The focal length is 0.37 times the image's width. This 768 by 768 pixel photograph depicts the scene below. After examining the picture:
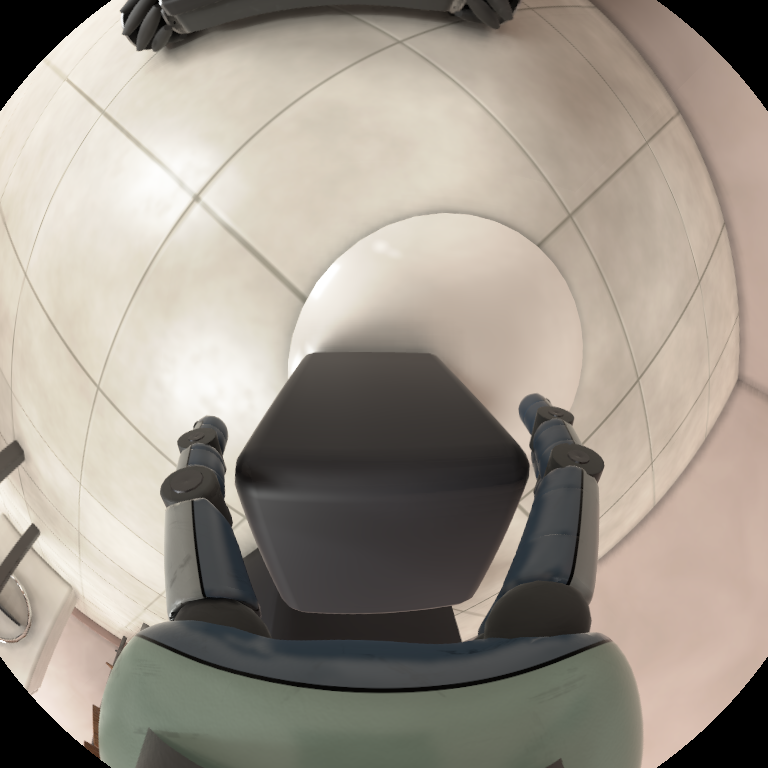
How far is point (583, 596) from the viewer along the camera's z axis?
29 mm

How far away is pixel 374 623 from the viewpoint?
0.298 meters

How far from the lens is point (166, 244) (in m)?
0.219

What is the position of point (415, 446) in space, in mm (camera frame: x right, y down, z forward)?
(12, 24, 108)

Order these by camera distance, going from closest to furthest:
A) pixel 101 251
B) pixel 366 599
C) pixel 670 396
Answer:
pixel 366 599 < pixel 101 251 < pixel 670 396

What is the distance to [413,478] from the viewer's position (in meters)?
0.099

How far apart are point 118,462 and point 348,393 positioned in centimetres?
45.7

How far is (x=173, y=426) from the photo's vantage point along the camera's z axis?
0.969 ft

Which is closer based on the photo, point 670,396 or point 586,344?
point 586,344

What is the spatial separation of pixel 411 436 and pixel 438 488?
2.5 cm

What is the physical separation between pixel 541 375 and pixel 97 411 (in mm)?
619

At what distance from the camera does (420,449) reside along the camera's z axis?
107 millimetres

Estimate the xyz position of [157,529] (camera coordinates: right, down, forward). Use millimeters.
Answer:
(-426, 273, 363)

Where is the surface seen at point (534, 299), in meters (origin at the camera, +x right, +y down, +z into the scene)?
(0.157, -0.088, 0.258)

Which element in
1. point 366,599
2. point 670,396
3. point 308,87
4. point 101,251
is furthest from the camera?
point 670,396

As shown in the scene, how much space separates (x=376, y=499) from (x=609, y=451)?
1.689 ft

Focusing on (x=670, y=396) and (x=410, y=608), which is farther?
(x=670, y=396)

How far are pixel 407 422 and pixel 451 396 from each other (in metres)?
0.042

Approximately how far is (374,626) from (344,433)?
362 mm

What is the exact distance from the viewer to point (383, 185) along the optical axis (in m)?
0.229

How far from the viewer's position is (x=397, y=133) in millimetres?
207

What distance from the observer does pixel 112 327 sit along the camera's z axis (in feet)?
0.784
